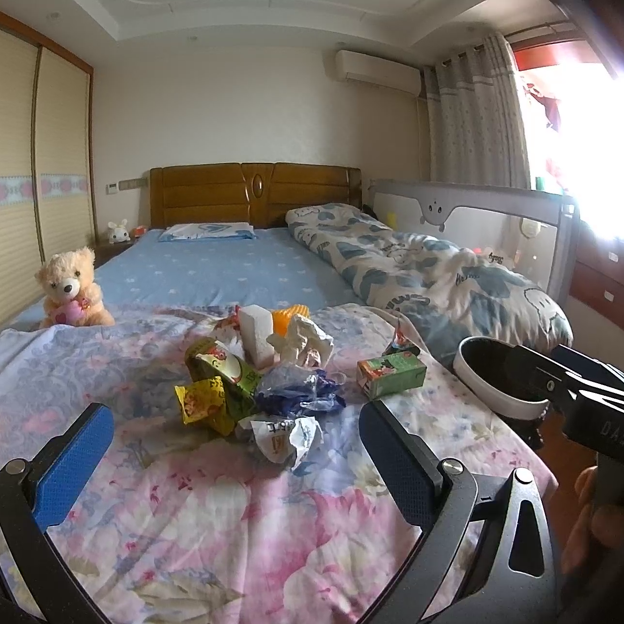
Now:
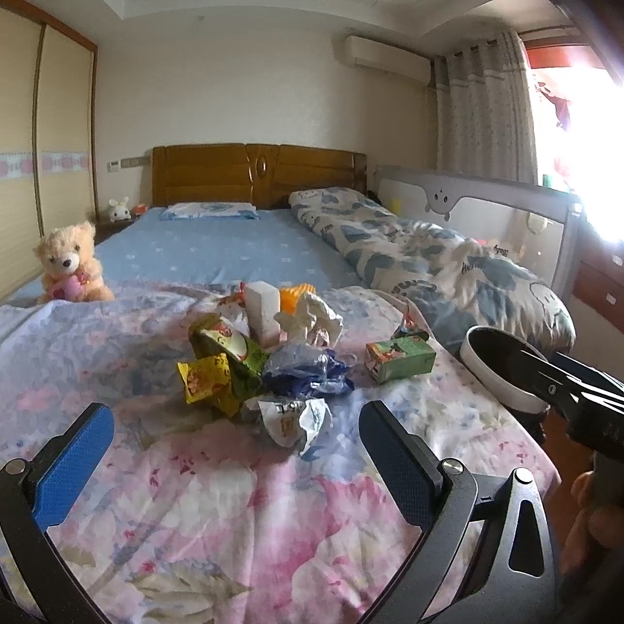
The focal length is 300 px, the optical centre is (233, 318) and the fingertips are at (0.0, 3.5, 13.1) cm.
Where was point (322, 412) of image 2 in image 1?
[312, 429]
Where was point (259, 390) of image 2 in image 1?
[253, 410]
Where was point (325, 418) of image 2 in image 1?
[315, 435]
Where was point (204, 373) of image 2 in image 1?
[200, 395]
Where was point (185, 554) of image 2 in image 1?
[183, 564]
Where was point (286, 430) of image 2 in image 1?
[278, 448]
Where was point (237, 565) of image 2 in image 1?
[232, 573]
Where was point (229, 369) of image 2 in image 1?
[224, 391]
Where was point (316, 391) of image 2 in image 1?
[306, 409]
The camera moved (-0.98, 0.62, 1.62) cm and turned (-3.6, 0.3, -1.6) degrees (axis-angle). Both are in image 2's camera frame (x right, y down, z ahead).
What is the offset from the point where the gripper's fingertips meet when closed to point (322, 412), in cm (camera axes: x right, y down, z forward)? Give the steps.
In image 1: (312, 429)
Lens distortion: small
With the camera's turn undone = (312, 429) rotated by (3.6, -0.3, 1.6) degrees = (306, 410)
Shift in x = 306 − 322 = -16 px
Pixels from centre = 306 − 233 = 73 px
Depth = (focal length × move right − pixels from centre × move ahead) ÷ shift = (300 × (-0.98) − 73 × 1.62) ÷ (-16) = (-294 − 118.26) ÷ (-16) = -412.26 ÷ (-16) = 25.8 cm
Right of the camera ≈ 8.2 cm
Down from the camera ≈ 8.6 cm
Offset = (right, down, depth) − fingertips = (8.2, 8.6, 25.8) − (0.0, 3.5, 13.1) = (8.2, 5.1, 12.7) cm
Between the fingers? no
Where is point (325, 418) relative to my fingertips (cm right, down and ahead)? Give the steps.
In image 1: (315, 435)
Lens distortion: small
With the camera's turn undone = (315, 435) rotated by (3.6, -0.3, 1.6) degrees = (309, 416)
Shift in x = 309 − 325 = -16 px
Pixels from centre = 309 − 233 = 76 px
Depth = (focal length × move right − pixels from centre × move ahead) ÷ shift = (300 × (-0.98) − 76 × 1.62) ÷ (-16) = (-294 − 123.12) ÷ (-16) = -417.12 ÷ (-16) = 26.1 cm
Right of the camera ≈ 8.6 cm
Down from the camera ≈ 9.4 cm
Offset = (right, down, depth) − fingertips = (8.6, 9.4, 26.1) − (0.0, 3.5, 13.1) = (8.6, 5.9, 13.0) cm
Between the fingers? no
